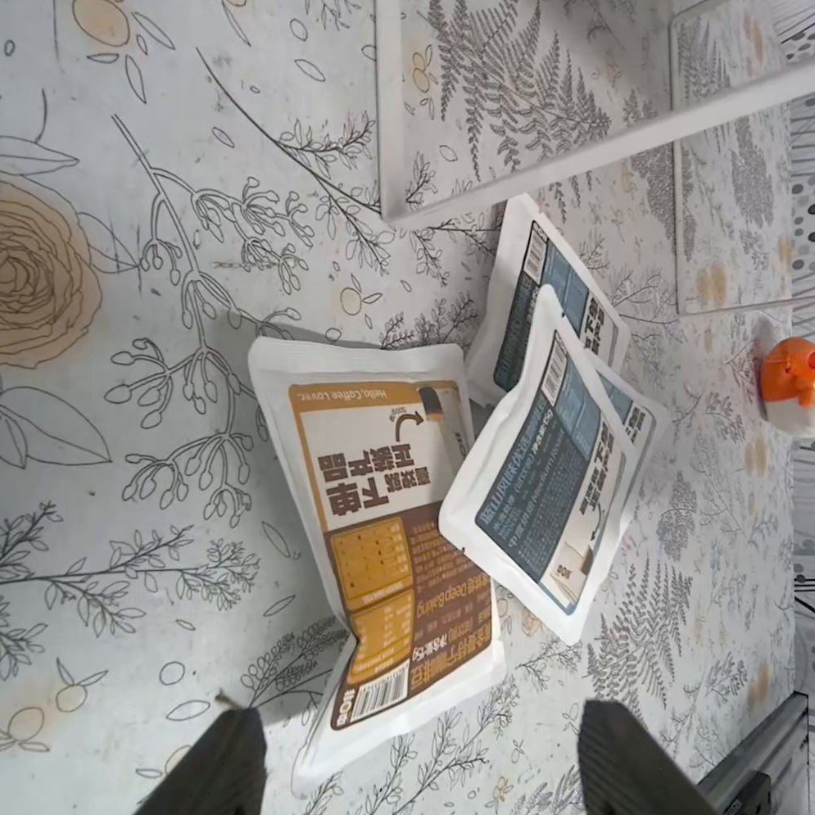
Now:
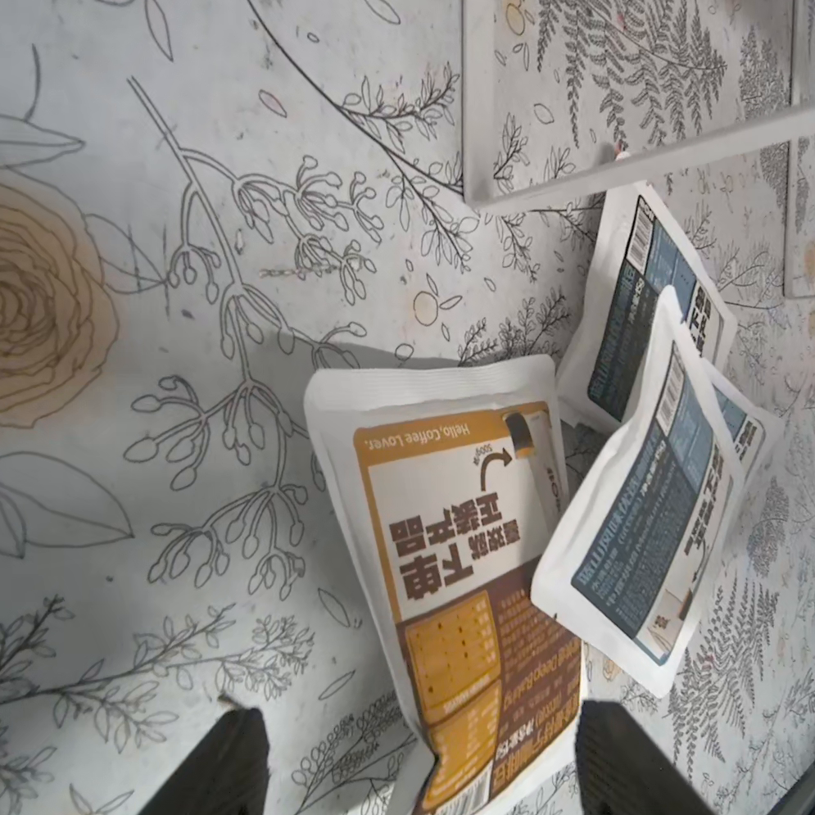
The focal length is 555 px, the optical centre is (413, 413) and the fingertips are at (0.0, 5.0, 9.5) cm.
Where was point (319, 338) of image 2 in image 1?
[261, 318]
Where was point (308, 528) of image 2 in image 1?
[253, 470]
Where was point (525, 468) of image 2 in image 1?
[435, 429]
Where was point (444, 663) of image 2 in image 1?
[363, 565]
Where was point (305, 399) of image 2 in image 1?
[249, 360]
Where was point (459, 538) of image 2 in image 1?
[377, 474]
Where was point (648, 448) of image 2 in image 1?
[535, 413]
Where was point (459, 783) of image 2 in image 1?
[378, 667]
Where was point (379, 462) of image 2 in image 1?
[310, 410]
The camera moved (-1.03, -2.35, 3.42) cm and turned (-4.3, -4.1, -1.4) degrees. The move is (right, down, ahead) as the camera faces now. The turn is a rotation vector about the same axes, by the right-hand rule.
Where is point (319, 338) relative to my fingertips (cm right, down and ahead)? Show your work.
Match in image 1: (261, 318)
Lens distortion: small
Without the rotation = (261, 318) rotated by (4.3, 4.1, 1.4) degrees = (304, 273)
Parallax in y = 273 − 338 = -65 px
Pixels from centre = 273 − 413 = -140 px
Depth = (focal length × move down − pixels from centre × move ahead) / parallax = (555 × (-2.35) − (-140) × 3.42) / (-65) = (-1304.25 − (-478.8)) / (-65) = -825.45 / (-65) = 12.7 cm
Right of the camera = (x − centre x) × depth / focal length = (319 − 413) × 12.7 / 555 = -2.2 cm
Down from the camera = (y − centre y) × depth / focal length = (338 − 413) × 12.7 / 555 = -1.7 cm
From the fingertips = (right, down, depth) − fingertips = (-2.2, -1.7, 12.7) − (0.0, 5.0, 9.5) = (-2.2, -6.7, 3.2) cm
Would the fingertips close on that exact spot? no
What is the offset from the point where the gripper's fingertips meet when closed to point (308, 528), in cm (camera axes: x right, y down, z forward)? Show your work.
Match in image 1: (253, 470)
Lens distortion: small
Without the rotation = (253, 470) rotated by (4.3, 4.1, 1.4) degrees = (295, 424)
Parallax in y = 424 − 528 = -104 px
Pixels from centre = 424 − 413 = 11 px
Depth = (focal length × move down − pixels from centre × move ahead) / parallax = (555 × (-2.35) − 11 × 3.42) / (-104) = (-1304.25 − 37.62) / (-104) = -1341.87 / (-104) = 12.9 cm
Right of the camera ≈ -2.5 cm
Down from the camera ≈ 2.5 cm
From the fingertips = (right, down, depth) − fingertips = (-2.5, 2.5, 12.9) − (0.0, 5.0, 9.5) = (-2.5, -2.5, 3.4) cm
Would the fingertips close on that exact spot? no
